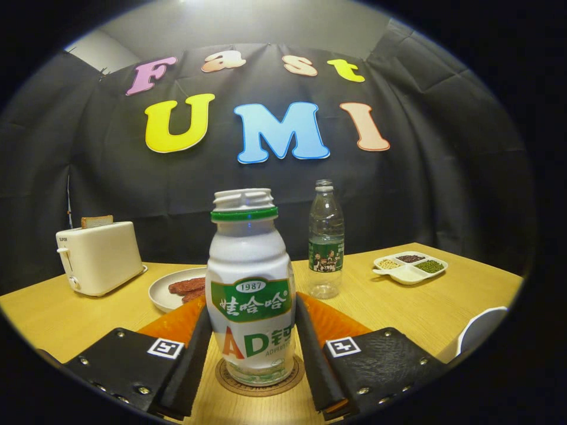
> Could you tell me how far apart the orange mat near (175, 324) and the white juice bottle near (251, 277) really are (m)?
0.056 m.
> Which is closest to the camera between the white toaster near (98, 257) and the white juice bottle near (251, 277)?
The white juice bottle.
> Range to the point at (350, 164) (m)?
0.707 m.
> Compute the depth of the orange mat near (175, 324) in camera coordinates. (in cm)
7.8 cm.
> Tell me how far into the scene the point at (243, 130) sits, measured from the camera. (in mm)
629 mm.
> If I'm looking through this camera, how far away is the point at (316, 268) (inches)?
10.6 in.
